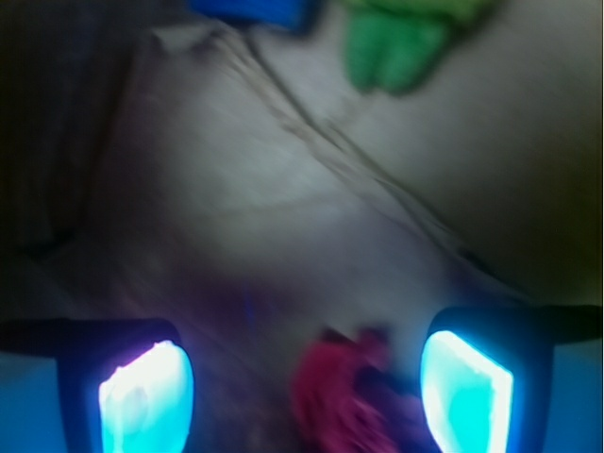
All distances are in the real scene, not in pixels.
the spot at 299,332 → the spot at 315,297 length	16 mm
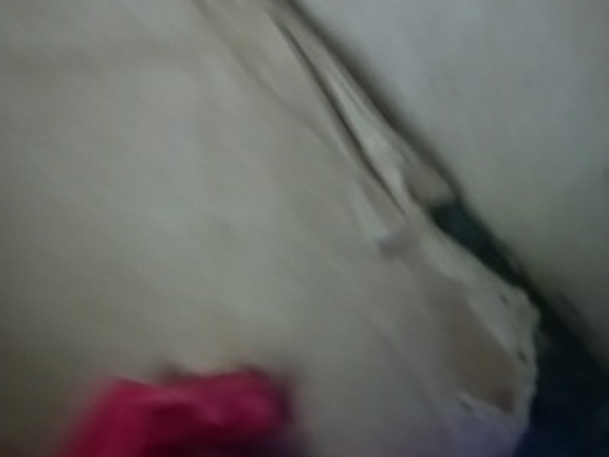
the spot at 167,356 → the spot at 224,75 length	44 mm
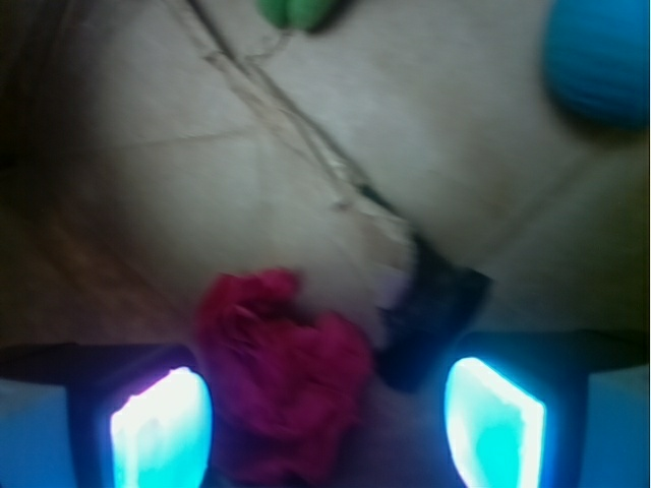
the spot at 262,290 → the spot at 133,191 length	65 mm
